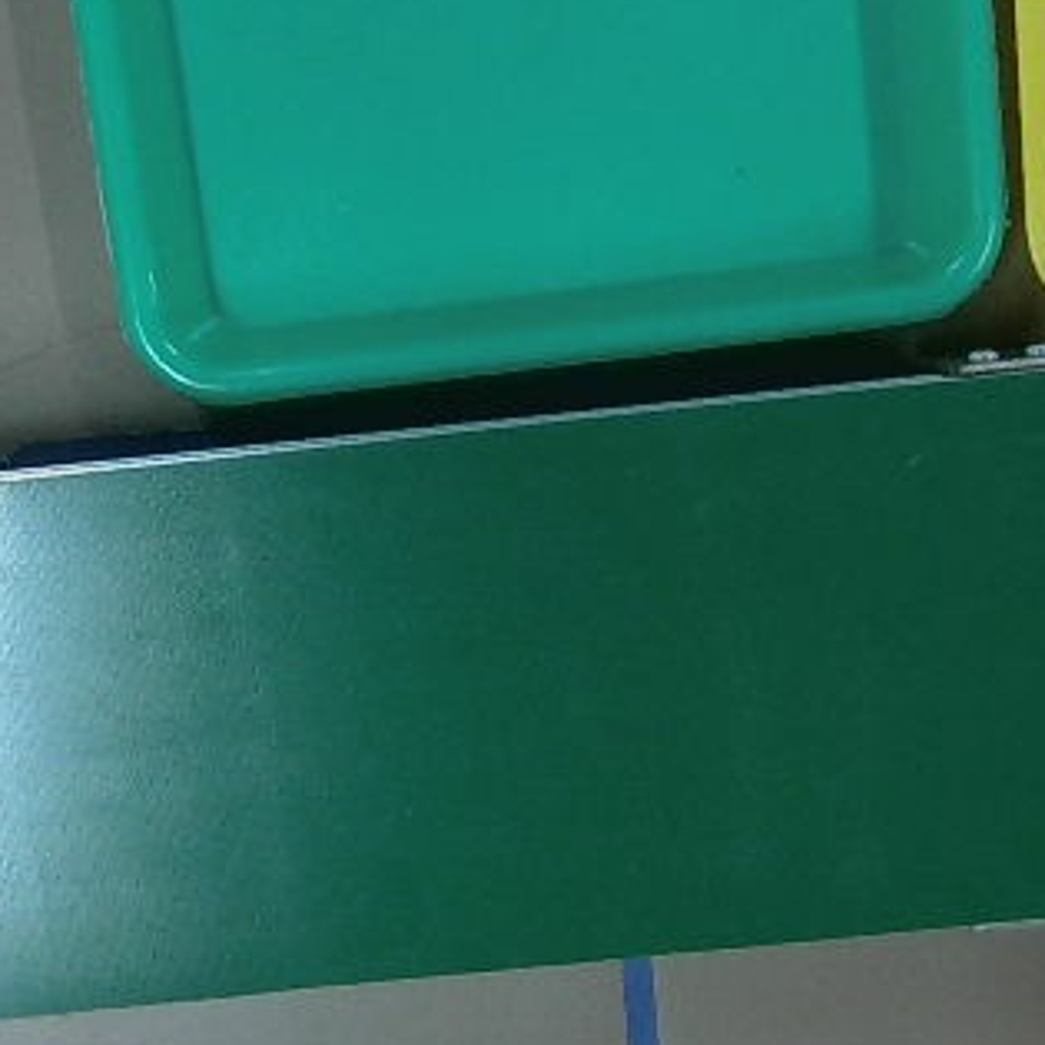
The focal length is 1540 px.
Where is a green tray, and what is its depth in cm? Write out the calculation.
Location: (512, 51)
Endpoints: (86, 74), (986, 5)
Size in pixels = √((986 − 86)² + (74 − 5)²) = 903 px
Real size ≈ 25.1 cm
Distance = focal length × real size ÷ size in pixels = 1540 × 25.1 ÷ 903 = 42.8 cm
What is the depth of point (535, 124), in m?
0.455
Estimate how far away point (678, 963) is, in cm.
49.8
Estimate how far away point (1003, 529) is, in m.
0.404
